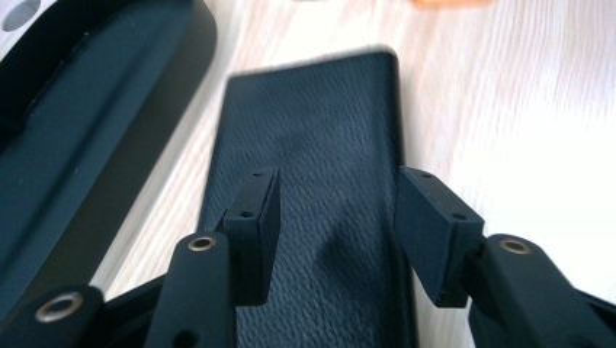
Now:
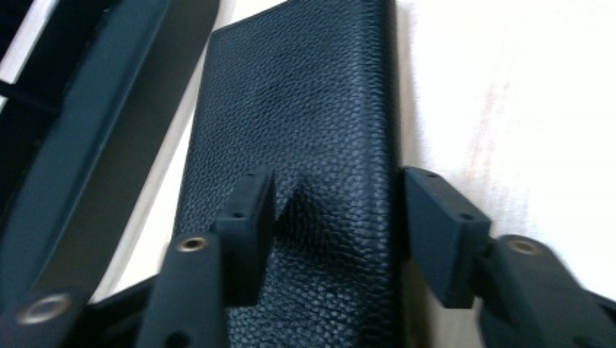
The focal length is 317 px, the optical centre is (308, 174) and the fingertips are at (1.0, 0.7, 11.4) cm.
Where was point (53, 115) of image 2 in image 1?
[13, 131]
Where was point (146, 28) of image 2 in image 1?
[134, 56]
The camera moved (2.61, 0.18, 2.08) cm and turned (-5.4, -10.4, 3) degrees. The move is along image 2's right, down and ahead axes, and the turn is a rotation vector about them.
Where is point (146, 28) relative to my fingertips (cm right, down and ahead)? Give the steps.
Same point in image 1: (134, 56)
Lens distortion: small
Without the rotation = (134, 56) rotated by (5.4, 10.4, -3) degrees = (192, 39)
Disparity in x = 192 − 146 = 46 px
Pixels from centre = 192 − 308 = -116 px
Depth = (focal length × move right − pixels from centre × move ahead) ÷ disparity = (317 × 2.61 − (-116) × 2.08) ÷ 46 = (827.37 − (-241.28)) ÷ 46 = 1068.65 ÷ 46 = 23.2 cm
Right of the camera ≈ -12.0 cm
Down from the camera ≈ -10.9 cm
Offset = (right, down, depth) − fingertips = (-12.0, -10.9, 23.2) − (1.0, 0.7, 11.4) = (-13.0, -11.6, 11.8) cm
Would the fingertips close on that exact spot? no
